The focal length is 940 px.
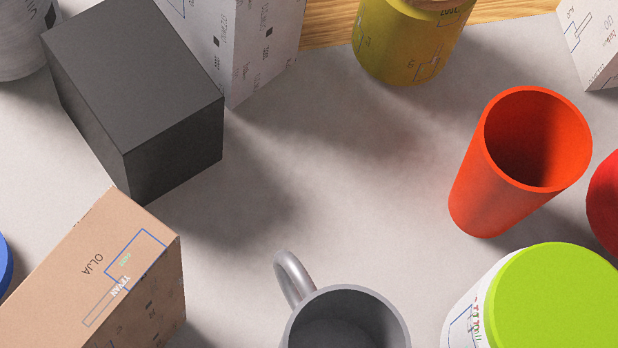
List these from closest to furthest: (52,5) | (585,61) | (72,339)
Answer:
1. (72,339)
2. (52,5)
3. (585,61)

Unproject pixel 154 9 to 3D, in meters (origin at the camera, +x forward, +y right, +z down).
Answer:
(0.551, -0.090, -0.096)

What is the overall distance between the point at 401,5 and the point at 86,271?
0.259 m

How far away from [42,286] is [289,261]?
0.161m

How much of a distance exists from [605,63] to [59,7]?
37.3 cm

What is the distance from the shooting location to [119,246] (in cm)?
42.1

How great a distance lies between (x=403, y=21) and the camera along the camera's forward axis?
574 millimetres

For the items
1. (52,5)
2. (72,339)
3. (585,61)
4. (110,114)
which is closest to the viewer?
(72,339)

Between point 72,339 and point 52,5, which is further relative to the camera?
point 52,5

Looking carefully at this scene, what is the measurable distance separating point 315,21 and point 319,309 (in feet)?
0.716

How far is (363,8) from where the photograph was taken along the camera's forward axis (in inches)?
24.01

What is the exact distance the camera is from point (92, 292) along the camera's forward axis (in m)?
0.412

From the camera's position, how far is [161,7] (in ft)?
1.996

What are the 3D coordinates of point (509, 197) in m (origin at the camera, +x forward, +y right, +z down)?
(0.531, 0.113, 0.013)

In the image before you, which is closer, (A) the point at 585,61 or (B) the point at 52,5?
(B) the point at 52,5

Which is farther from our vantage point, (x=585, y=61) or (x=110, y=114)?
(x=585, y=61)

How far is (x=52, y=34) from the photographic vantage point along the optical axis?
1.766 ft

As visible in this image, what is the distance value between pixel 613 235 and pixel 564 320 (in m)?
0.108

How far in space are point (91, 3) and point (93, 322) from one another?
312mm

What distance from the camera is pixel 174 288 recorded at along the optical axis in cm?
49.1

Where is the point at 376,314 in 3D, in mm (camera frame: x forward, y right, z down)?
(541, 39, 80)

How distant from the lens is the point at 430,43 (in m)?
0.594

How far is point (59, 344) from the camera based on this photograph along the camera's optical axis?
15.85 inches
